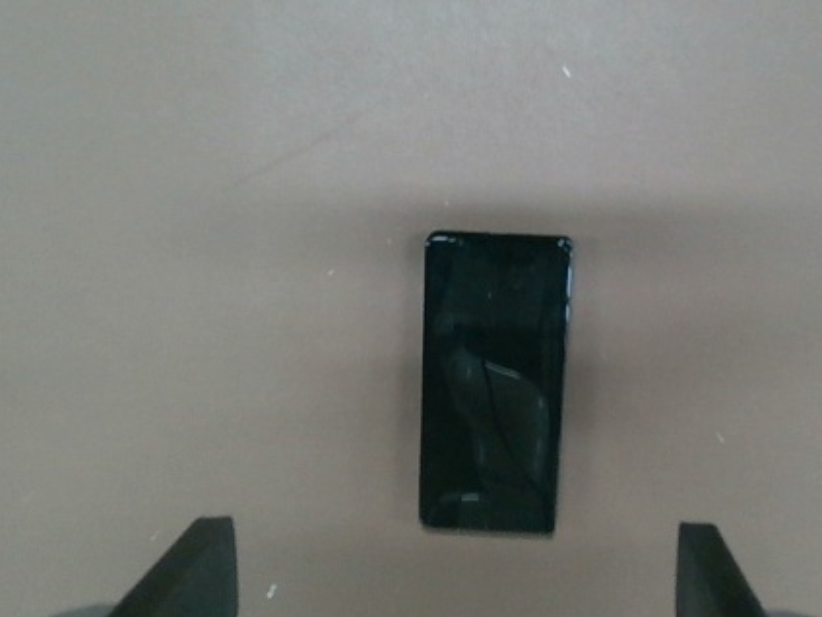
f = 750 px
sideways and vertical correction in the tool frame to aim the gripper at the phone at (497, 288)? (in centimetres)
0.5 to the right, 2.6 up

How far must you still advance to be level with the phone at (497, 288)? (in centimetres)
20.3

